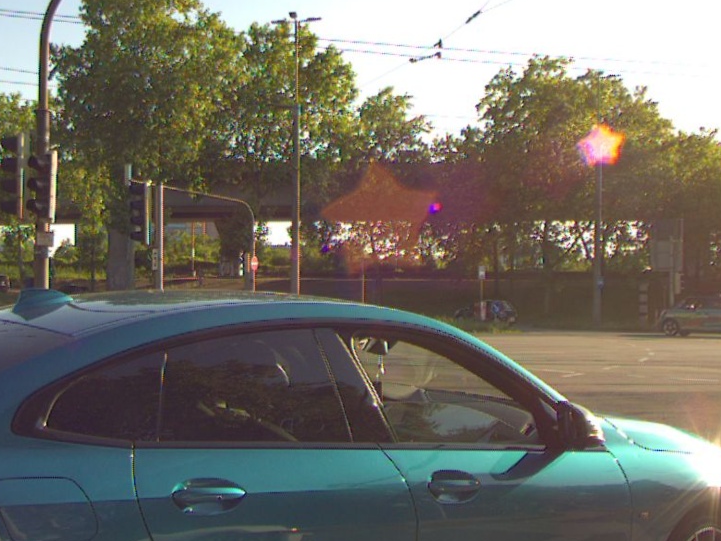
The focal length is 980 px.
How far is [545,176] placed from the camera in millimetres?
82221

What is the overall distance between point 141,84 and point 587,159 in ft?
126

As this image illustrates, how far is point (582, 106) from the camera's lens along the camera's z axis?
71.6 metres

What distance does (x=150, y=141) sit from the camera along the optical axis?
166 feet

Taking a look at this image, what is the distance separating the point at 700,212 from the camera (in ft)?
229

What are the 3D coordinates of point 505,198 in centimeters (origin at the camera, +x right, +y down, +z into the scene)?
(991, -485, 7208)

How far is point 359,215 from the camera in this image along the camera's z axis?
8015 cm

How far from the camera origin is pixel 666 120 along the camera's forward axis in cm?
8360

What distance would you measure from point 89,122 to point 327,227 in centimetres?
3390

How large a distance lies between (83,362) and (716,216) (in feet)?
235

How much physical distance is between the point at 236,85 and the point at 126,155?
917 centimetres

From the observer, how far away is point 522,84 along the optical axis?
7248 centimetres

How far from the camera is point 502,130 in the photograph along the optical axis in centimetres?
7151

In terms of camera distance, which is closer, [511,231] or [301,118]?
[301,118]

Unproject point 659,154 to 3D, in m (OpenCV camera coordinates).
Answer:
(19.38, -7.32, 69.10)

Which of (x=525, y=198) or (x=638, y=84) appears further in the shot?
(x=638, y=84)

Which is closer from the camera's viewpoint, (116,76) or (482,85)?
(116,76)

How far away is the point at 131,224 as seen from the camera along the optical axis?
17.3 m

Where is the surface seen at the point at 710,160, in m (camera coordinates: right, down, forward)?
(23.78, -7.29, 73.02)

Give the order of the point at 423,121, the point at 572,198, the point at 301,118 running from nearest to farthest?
1. the point at 301,118
2. the point at 572,198
3. the point at 423,121

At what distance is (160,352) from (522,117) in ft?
233

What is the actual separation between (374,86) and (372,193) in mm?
8269

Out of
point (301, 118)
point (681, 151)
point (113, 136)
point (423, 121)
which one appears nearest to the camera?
point (113, 136)
